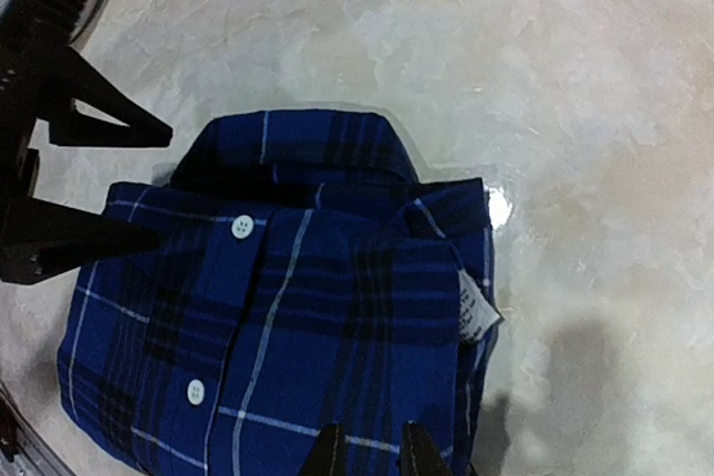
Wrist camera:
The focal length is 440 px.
> If the image's left-right axis were kept as is, which side of the small white button near 243,225 would the white printed label near 477,314 be on: left or right?
right
> Which direction, right or left, do you sweep the small white button near 243,225 to get it closer to the gripper, as the camera sees it?
right
